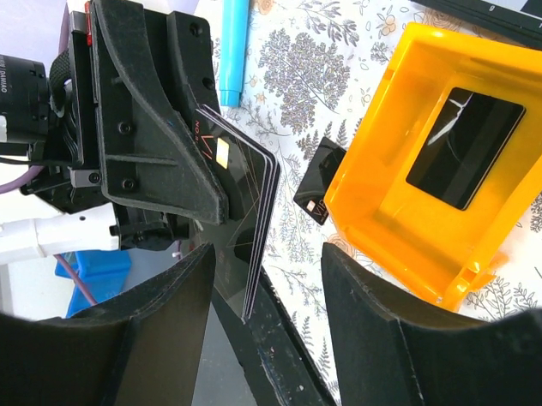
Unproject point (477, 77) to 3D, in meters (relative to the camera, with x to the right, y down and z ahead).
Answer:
(0.159, -0.097, 0.257)

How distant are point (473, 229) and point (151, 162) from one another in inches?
9.58

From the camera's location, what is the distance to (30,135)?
217 millimetres

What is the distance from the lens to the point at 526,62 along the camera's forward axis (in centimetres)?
17.8

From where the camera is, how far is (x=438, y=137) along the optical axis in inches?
10.95

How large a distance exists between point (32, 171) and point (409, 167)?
322 mm

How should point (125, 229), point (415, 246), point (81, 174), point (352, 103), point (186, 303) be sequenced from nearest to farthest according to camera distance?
point (186, 303) < point (81, 174) < point (415, 246) < point (352, 103) < point (125, 229)

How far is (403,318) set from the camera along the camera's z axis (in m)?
0.07

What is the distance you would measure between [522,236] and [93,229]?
1.432 ft

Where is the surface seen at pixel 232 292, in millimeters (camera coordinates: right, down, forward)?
(-17, 40, 150)

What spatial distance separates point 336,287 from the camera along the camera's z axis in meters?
0.12

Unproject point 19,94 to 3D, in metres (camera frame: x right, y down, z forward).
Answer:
(-0.154, -0.066, 0.204)

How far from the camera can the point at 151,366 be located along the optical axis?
0.07m

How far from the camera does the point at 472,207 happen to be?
0.863ft

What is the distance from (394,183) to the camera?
0.31 metres

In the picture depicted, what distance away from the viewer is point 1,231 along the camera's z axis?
37.1 cm

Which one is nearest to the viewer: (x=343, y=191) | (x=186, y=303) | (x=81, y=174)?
(x=186, y=303)

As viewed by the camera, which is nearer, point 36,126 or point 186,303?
point 186,303

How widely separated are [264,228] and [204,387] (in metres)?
0.55

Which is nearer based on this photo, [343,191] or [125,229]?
[343,191]

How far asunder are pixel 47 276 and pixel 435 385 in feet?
8.56

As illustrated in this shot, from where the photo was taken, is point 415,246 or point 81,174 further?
point 415,246

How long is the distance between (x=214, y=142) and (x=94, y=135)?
8.3 centimetres
